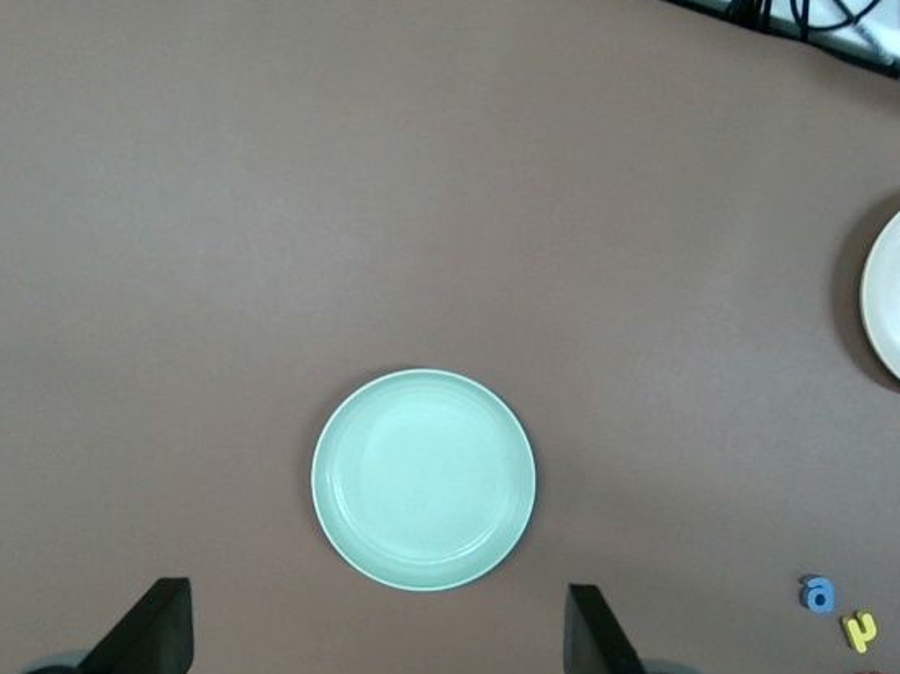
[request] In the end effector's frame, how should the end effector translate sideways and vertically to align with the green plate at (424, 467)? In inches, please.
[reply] right 0.5 in / down 2.4 in
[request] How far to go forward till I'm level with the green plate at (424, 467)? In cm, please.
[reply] 42.0 cm
